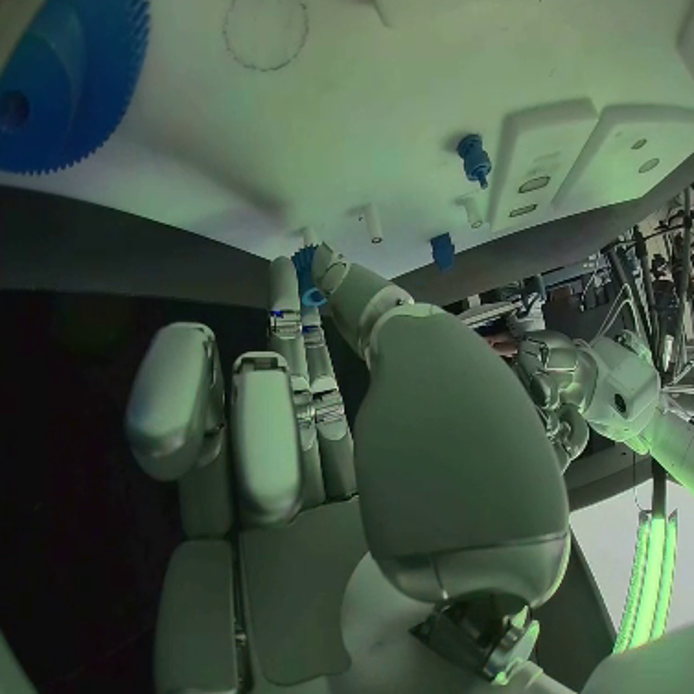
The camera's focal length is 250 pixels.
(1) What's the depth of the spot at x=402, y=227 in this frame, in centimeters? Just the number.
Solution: 17.4
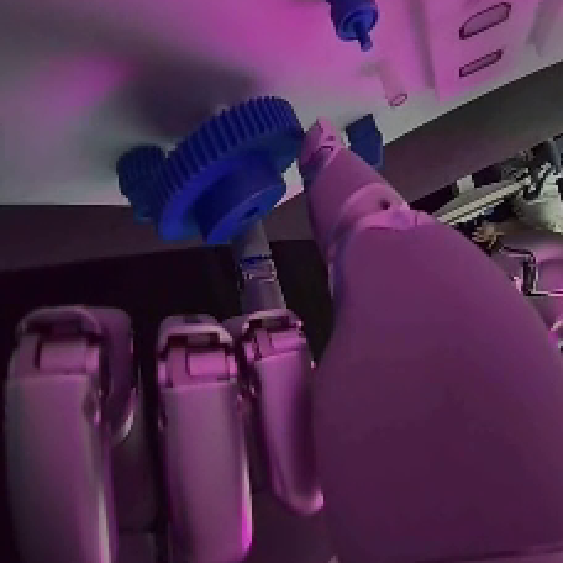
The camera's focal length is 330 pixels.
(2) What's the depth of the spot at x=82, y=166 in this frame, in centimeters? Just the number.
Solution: 12.1
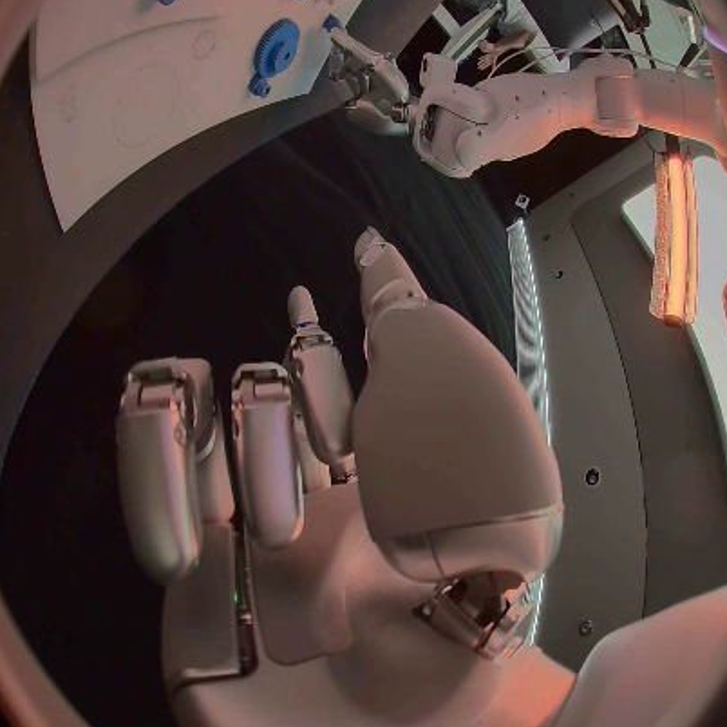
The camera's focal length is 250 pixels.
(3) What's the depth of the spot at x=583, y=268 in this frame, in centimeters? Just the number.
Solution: 140.9
